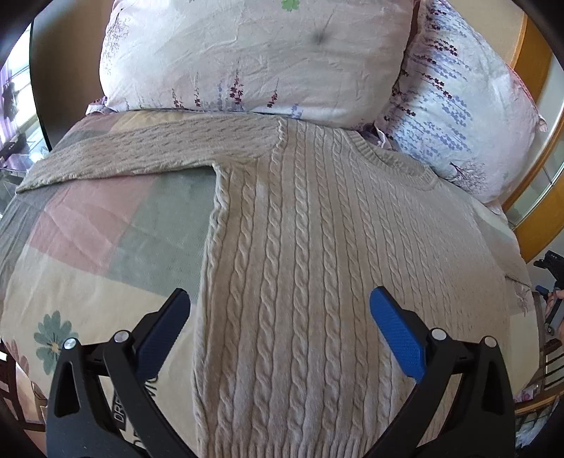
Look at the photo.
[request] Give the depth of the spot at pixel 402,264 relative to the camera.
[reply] Around 21.4 cm.
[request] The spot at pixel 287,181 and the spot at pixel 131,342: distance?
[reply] I'd say 21.7 cm.
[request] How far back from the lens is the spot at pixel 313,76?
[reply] Approximately 25.1 cm.
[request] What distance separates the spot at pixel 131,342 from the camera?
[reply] I'd say 6.0 cm.
